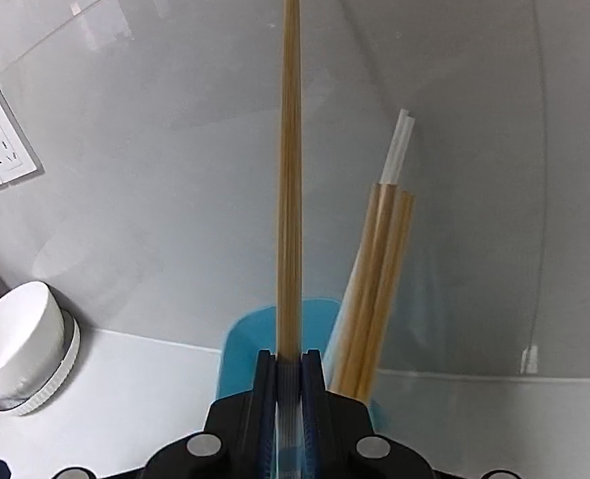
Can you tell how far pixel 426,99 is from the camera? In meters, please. 0.189
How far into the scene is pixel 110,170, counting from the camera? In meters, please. 0.302
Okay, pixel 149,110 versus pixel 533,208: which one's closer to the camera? pixel 533,208
